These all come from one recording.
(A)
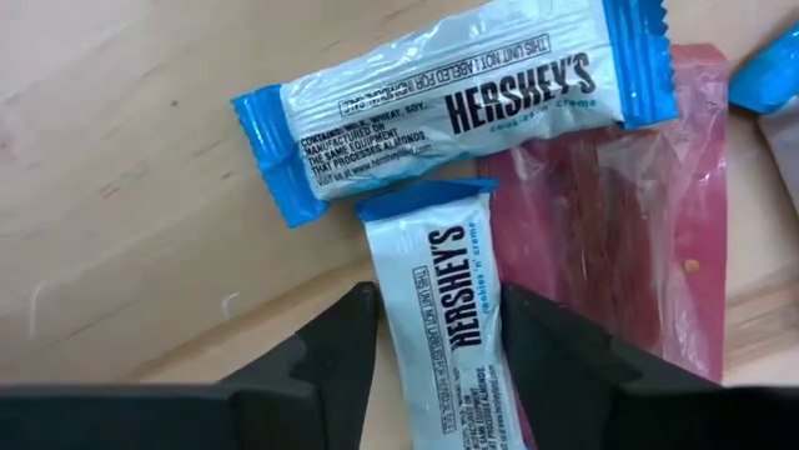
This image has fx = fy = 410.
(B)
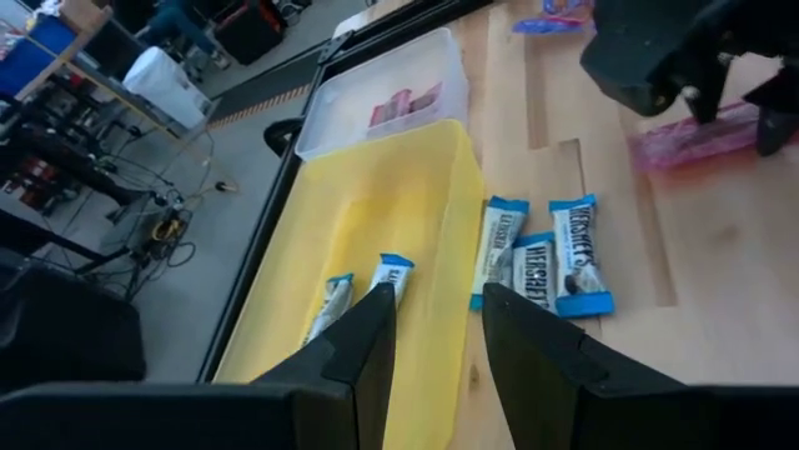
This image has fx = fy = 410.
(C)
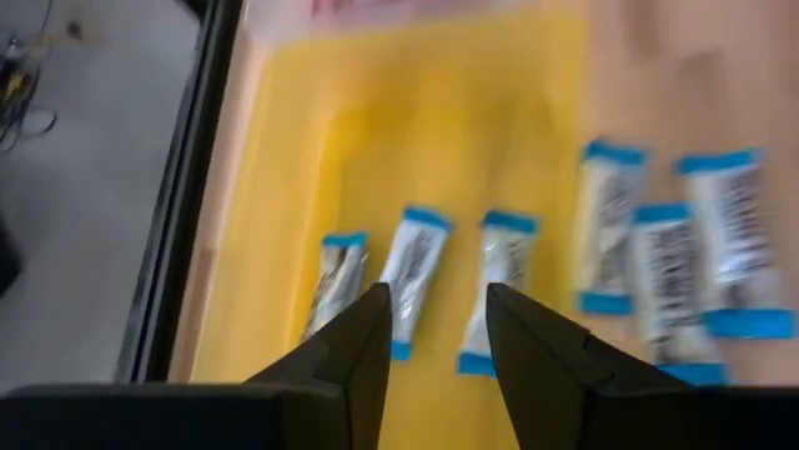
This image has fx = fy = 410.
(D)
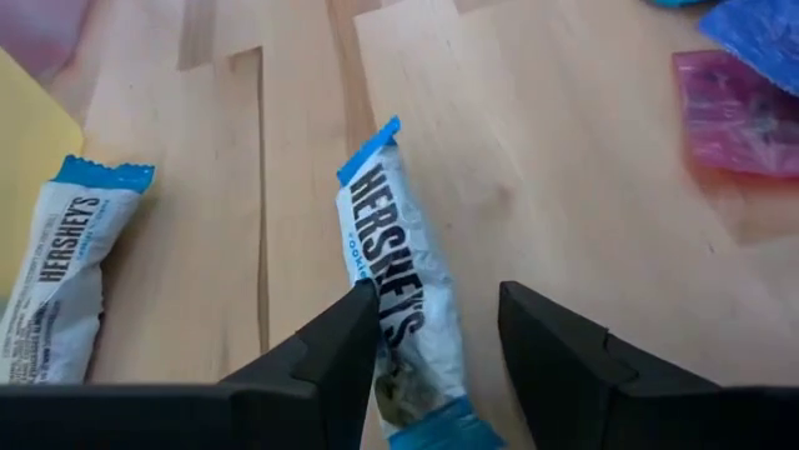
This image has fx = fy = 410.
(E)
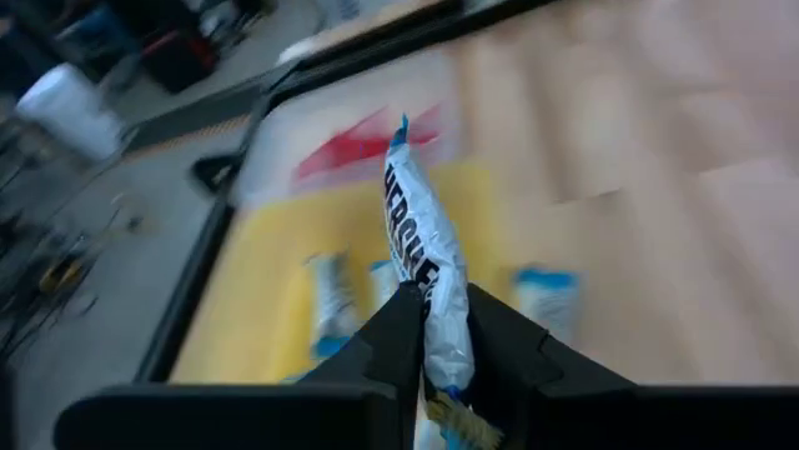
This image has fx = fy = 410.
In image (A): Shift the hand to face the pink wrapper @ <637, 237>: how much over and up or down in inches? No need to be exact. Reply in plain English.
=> Before approaching the pink wrapper @ <637, 237>, the arm must first move 2 in right and 1 in up.
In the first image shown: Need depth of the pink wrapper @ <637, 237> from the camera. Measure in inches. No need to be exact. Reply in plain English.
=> The distance from the camera to the pink wrapper @ <637, 237> is 4 in.
